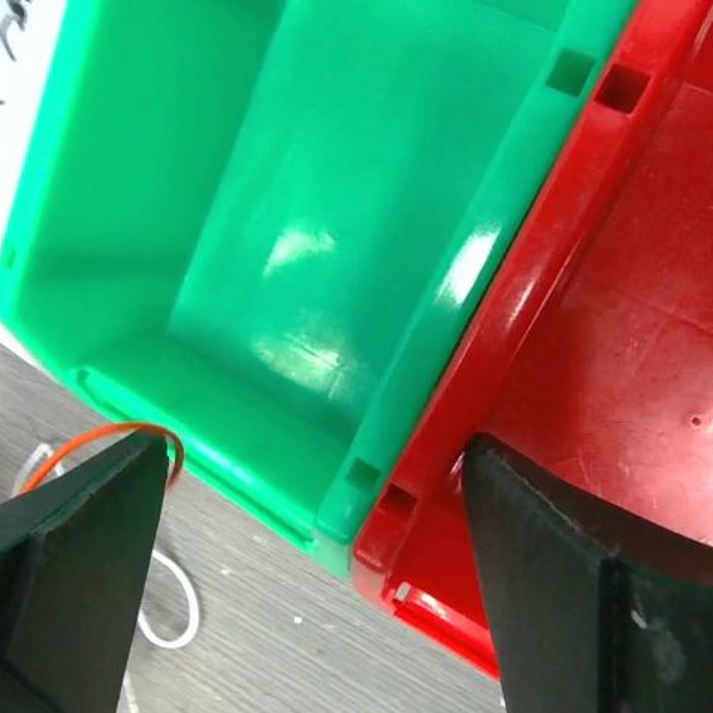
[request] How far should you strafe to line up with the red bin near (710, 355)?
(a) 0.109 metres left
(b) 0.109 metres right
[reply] b
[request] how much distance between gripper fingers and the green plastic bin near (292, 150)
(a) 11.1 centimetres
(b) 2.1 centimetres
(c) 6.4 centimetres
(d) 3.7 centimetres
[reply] a
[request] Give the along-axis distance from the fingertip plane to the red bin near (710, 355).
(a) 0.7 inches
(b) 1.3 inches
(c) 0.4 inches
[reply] b
